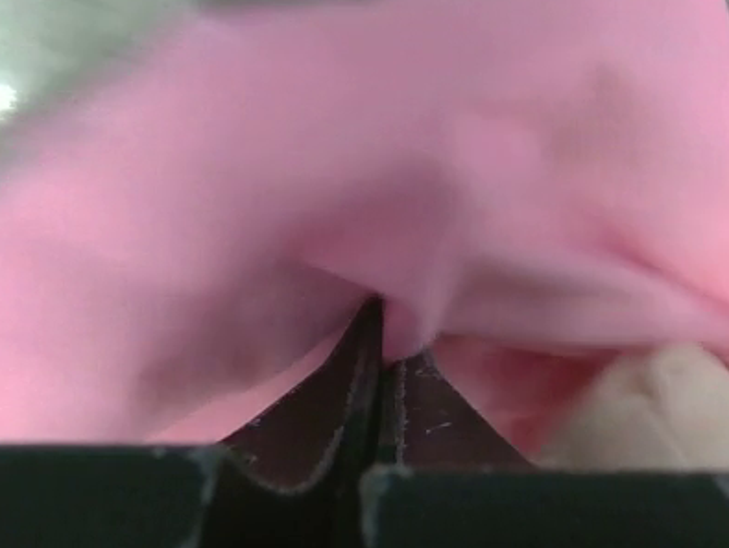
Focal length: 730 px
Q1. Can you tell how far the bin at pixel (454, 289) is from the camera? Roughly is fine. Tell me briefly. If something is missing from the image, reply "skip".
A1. skip

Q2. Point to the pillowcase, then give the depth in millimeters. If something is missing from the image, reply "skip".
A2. (460, 148), 135 millimetres

